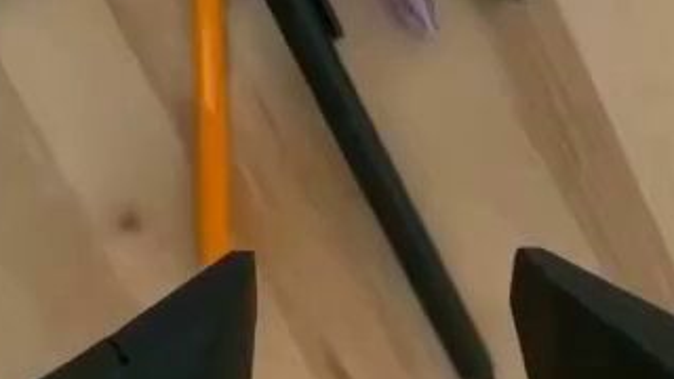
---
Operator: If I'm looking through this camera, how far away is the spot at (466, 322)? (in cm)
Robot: Around 17.4 centimeters.
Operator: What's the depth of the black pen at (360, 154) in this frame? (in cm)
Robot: It's about 16.6 centimeters away.
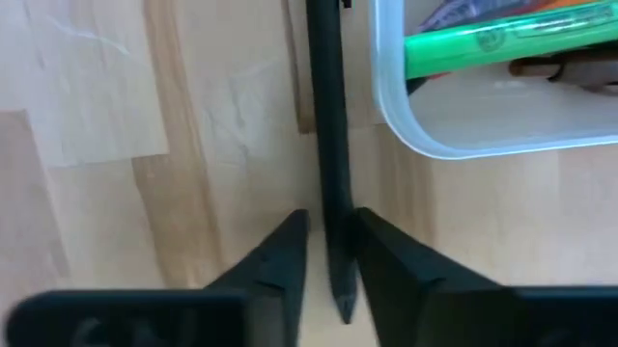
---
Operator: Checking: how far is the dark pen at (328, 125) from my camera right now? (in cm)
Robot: Roughly 8.2 centimeters from the viewpoint.
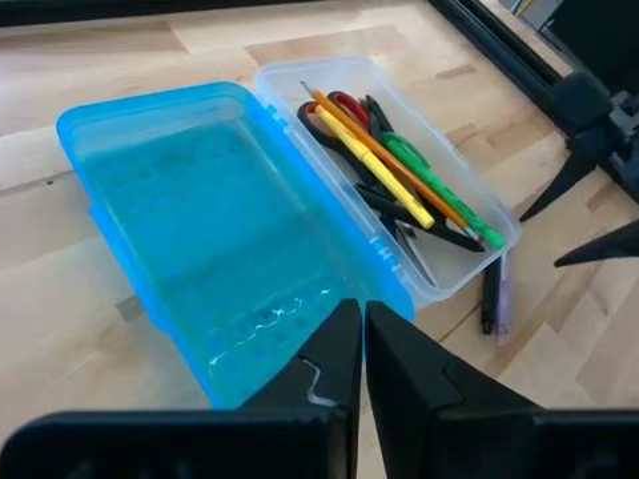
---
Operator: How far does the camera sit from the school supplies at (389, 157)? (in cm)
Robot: About 35.4 centimeters from the camera.
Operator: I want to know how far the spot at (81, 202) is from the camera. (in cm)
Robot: I'd estimate 26.5 centimeters.
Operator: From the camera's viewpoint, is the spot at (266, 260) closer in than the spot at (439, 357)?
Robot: No
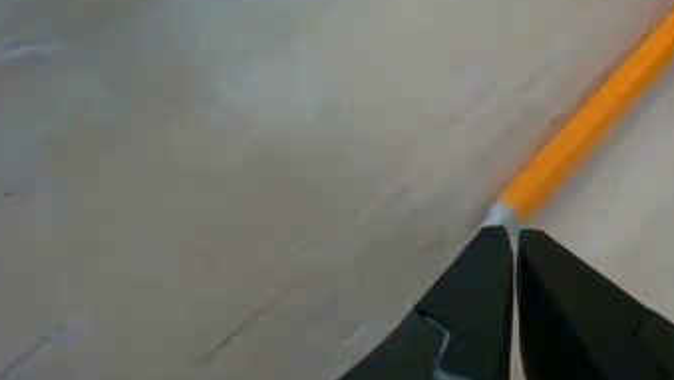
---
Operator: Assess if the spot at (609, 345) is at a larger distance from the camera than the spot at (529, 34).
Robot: No
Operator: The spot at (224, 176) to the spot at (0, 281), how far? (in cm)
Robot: It comes to 3.1 centimeters.
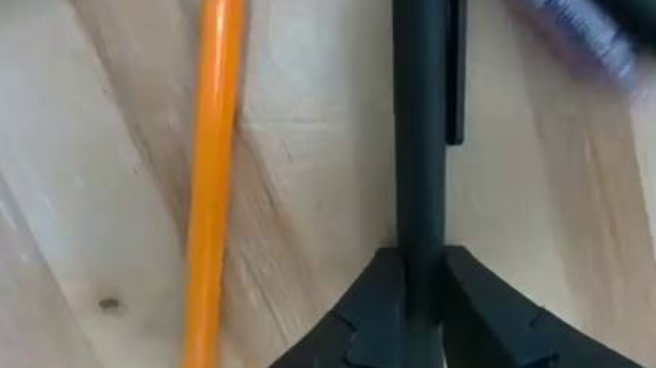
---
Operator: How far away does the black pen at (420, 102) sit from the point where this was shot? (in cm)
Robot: It's about 8.0 centimeters away.
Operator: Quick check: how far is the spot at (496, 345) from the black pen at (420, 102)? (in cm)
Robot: I get 3.9 centimeters.
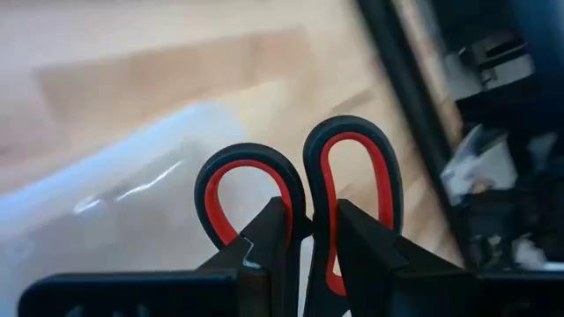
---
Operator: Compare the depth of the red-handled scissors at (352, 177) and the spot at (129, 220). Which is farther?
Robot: That would be the red-handled scissors at (352, 177).
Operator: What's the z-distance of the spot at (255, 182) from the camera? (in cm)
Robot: Approximately 21.8 centimeters.
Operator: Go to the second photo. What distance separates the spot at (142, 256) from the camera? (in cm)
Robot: Depth: 9.4 centimeters.
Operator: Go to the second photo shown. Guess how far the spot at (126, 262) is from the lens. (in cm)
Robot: It's roughly 9.4 centimeters from the lens.
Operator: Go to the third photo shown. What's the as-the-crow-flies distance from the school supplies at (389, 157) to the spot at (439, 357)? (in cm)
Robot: approx 29.6 centimeters
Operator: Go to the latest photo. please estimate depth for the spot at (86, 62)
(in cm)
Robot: It's 16.3 centimeters away.
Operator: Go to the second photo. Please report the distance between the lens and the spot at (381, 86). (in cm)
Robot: It's roughly 7.7 centimeters from the lens.
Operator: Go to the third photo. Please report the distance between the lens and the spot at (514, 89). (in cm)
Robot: I'd estimate 57.2 centimeters.
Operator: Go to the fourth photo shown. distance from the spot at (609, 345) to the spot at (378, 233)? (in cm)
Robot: They're about 5.5 centimeters apart.
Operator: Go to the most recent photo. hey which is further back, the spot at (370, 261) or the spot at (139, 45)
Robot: The spot at (139, 45) is further.
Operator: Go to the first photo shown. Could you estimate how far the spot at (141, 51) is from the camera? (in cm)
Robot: The depth is 16.7 centimeters.
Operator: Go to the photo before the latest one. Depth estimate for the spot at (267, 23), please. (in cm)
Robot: I'd say 8.2 centimeters.
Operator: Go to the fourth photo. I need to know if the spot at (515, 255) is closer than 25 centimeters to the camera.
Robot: Yes
